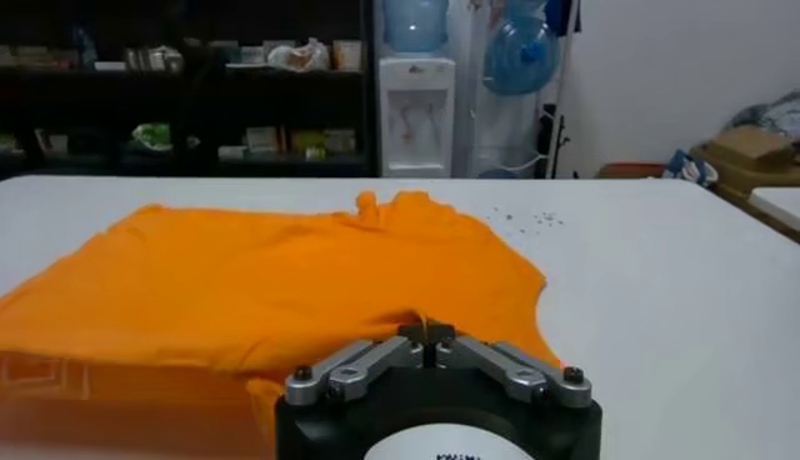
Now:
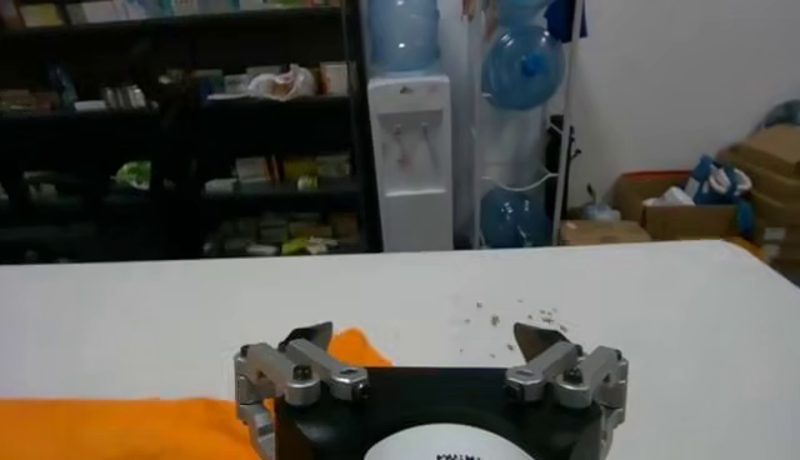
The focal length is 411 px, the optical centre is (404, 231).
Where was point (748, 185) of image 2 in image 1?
[715, 177]
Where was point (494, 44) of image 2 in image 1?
[497, 32]
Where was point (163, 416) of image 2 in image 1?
[265, 259]
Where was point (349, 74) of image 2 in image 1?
[362, 52]
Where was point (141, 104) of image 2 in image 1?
[161, 67]
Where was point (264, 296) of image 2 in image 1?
[321, 200]
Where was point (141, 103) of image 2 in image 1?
[161, 66]
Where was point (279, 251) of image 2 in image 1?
hidden
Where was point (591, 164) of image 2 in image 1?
[578, 154]
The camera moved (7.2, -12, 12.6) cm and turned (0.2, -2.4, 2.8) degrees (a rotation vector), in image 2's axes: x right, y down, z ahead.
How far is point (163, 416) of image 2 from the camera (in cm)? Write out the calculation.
In image 1: (265, 259)
Lens distortion: small
Corrected for the turn = (265, 259) rotated by (-0.2, 2.4, -2.8) degrees = (285, 266)
Shift in y = 266 - 416 = -150 px
Pixels from centre = 266 - 231 = 35 px
Depth = (focal length * move down - pixels from centre * move ahead) / shift = (411 * (-12) - 35 * 12.6) / (-150) = (-4932 - 441) / (-150) = -5373 / (-150) = 35.8 cm
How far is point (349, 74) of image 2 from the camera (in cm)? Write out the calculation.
In image 1: (362, 52)
Lens distortion: small
Corrected for the turn = (362, 52) rotated by (-0.2, 2.4, -2.8) degrees = (371, 56)
Shift in x = 371 - 349 = 22 px
Pixels from centre = 371 - 404 = -33 px
Depth = (focal length * move right - pixels from centre * move ahead) / shift = (411 * 7.2 - (-33) * 12.6) / 22 = (2959.2 - (-415.8)) / 22 = 3375 / 22 = 153.4 cm
